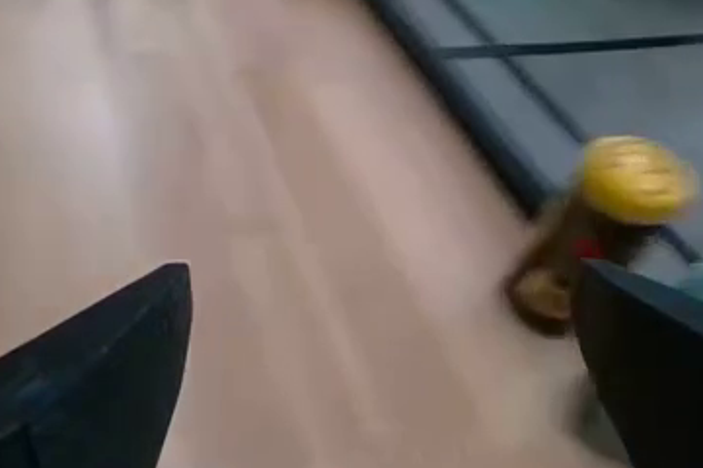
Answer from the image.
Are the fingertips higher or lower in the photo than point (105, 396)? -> higher
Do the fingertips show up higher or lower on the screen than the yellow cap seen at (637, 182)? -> lower
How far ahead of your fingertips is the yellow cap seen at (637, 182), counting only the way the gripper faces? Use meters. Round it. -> 0.17 meters
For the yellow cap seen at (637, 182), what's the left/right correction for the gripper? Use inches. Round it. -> right: 5 inches
